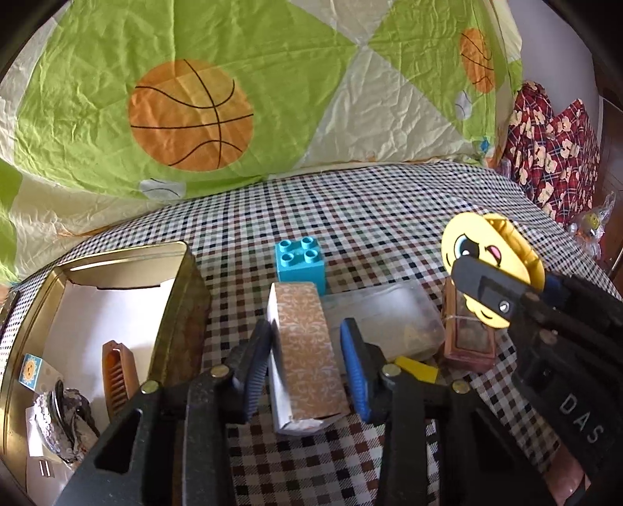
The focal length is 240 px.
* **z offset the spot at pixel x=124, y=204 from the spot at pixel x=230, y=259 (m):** 0.05
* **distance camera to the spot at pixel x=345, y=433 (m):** 0.11
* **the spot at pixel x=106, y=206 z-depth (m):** 0.26
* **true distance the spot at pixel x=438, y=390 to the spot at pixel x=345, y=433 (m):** 0.07
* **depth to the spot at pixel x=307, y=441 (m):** 0.10
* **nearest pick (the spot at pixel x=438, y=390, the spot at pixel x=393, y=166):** spot at pixel x=438, y=390
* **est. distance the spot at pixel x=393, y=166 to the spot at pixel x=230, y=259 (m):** 0.31
